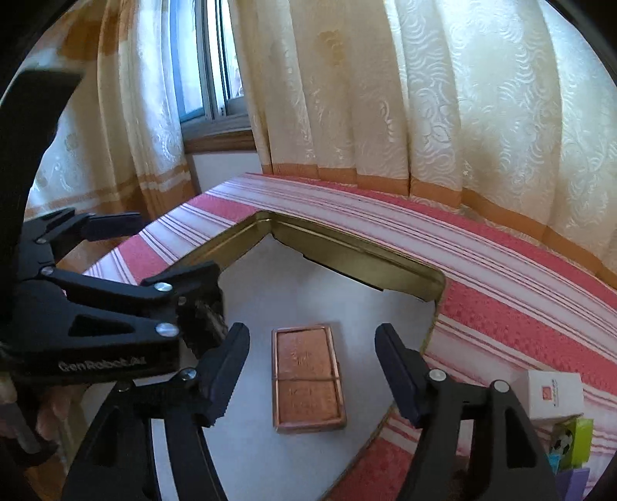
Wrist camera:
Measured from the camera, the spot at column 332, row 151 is 387 mm away.
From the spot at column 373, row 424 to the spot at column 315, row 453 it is 40 mm.
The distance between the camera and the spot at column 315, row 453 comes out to 108 mm.
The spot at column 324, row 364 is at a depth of 139 mm.
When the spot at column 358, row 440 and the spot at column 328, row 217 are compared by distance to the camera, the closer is the spot at column 358, row 440.
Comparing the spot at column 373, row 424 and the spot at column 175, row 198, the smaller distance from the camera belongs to the spot at column 373, row 424.
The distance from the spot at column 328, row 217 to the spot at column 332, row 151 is 147 mm.
